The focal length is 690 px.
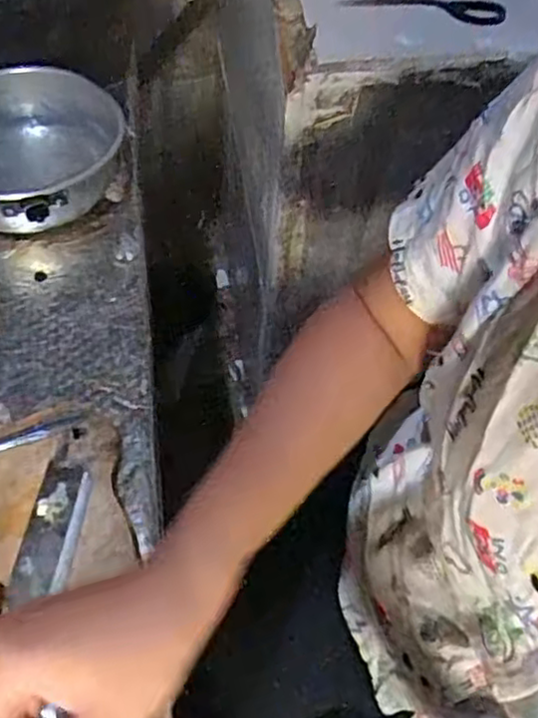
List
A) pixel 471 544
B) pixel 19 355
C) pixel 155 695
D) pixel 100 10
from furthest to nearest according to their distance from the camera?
pixel 100 10 > pixel 19 355 > pixel 471 544 > pixel 155 695

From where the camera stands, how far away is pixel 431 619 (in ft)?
1.475

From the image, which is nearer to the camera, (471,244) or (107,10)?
(471,244)

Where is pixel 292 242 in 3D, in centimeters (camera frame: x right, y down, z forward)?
(2.6, -13.1, 76.4)

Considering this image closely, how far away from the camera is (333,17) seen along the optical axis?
0.611 meters

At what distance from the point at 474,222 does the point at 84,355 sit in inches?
14.66

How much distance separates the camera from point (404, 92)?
0.603 meters

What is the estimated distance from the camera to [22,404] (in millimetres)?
560

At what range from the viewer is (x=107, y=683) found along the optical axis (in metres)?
0.289

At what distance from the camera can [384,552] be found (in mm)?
494

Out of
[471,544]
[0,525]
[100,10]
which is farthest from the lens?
[100,10]

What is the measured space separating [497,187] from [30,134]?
575mm

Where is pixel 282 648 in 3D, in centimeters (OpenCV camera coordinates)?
(0.9, 22.1, 56.4)

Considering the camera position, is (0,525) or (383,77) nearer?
(0,525)

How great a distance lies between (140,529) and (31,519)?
7.8 cm

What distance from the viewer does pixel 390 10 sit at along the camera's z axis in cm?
61.3

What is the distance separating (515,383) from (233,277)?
1129 millimetres

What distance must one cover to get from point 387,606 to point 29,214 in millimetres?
429

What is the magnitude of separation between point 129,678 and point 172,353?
3.479 feet

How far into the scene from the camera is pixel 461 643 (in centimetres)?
43.0

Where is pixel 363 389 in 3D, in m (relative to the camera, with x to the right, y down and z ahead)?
(0.059, 0.018, 0.443)

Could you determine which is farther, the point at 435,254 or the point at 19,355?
the point at 19,355

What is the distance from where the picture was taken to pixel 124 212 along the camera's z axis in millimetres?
688
